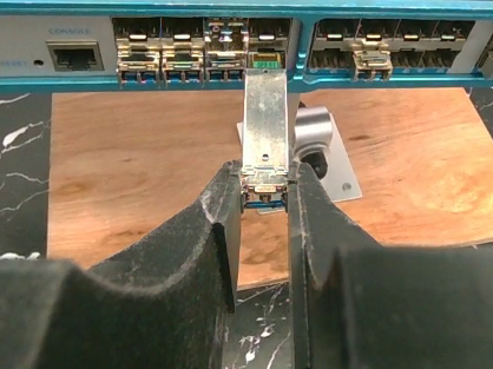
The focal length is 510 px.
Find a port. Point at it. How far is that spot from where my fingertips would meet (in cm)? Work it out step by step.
Where the fingertips would meet: pixel (265, 174), depth: about 14.9 cm
Port: pixel (73, 54), depth: about 17.1 cm
Ahead = object depth - fingertip depth = 17.1 - 14.9 = 2.2 cm
Right of the fingertips: about -6.5 cm
Down from the fingertips: about -3.7 cm
Distance = sqrt(ahead^2 + right^2 + down^2) = sqrt(2.2^2 + (-6.5)^2 + (-3.7)^2) = 7.8 cm
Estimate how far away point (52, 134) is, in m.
0.463
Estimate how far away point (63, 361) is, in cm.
3.7
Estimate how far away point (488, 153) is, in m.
0.531
